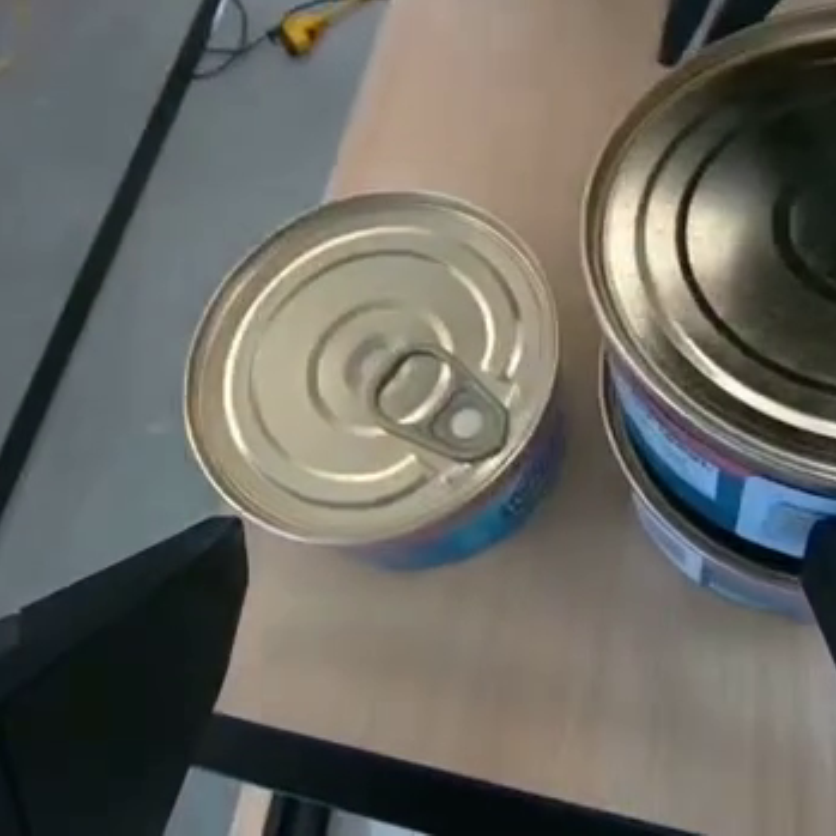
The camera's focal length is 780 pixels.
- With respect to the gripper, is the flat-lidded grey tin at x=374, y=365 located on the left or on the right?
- Left.
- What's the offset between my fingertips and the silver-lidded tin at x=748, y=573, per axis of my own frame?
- Right 0.043 m, down 0.021 m and forward 0.027 m.
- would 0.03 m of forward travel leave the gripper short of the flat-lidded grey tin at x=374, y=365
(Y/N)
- Y.
